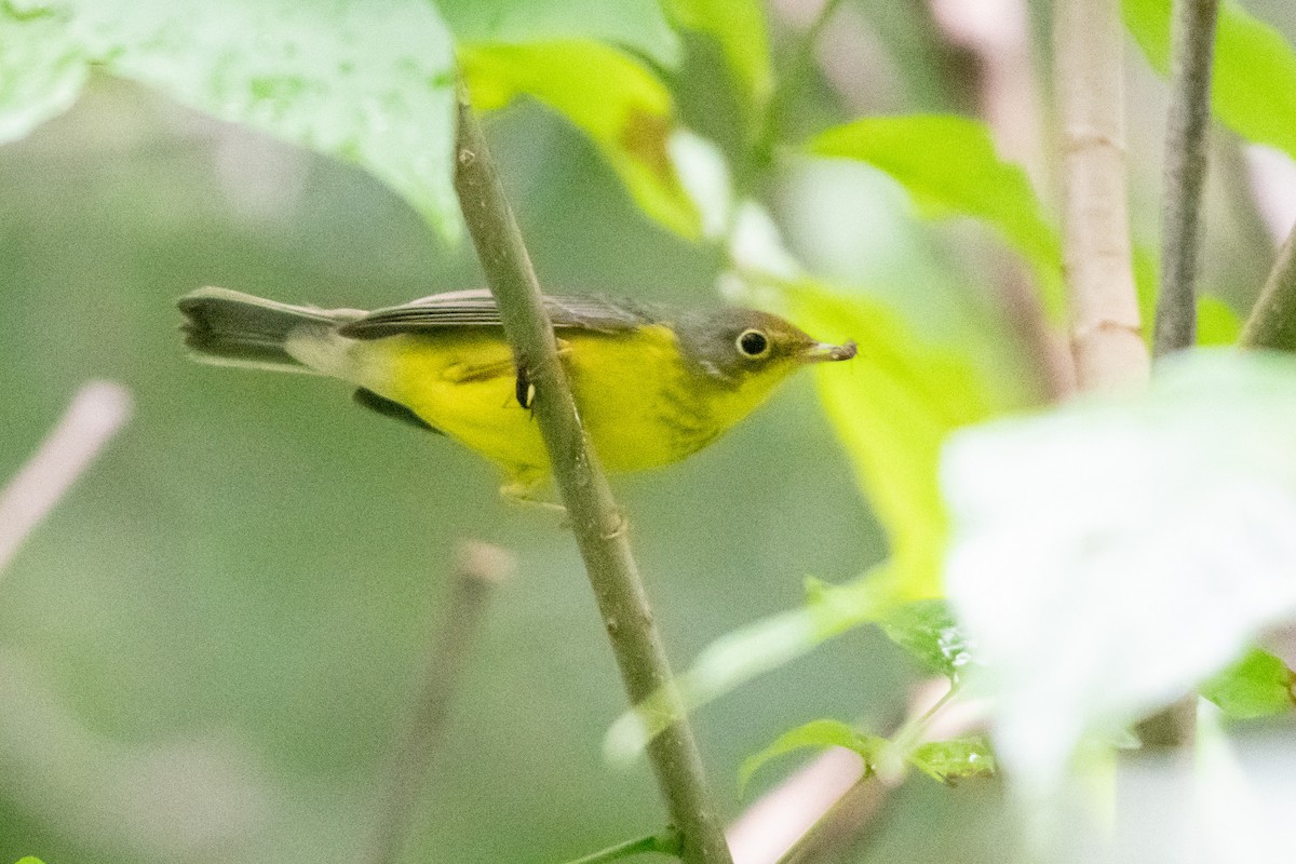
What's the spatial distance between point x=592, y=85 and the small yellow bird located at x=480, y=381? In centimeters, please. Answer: They're about 11 cm apart.
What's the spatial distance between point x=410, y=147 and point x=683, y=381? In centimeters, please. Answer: They're about 20 cm apart.
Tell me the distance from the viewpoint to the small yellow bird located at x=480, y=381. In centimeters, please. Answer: Around 40 cm.
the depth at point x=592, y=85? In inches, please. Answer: Around 12 in.
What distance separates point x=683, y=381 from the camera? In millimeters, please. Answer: Depth: 399 mm.
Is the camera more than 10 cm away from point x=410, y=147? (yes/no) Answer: yes
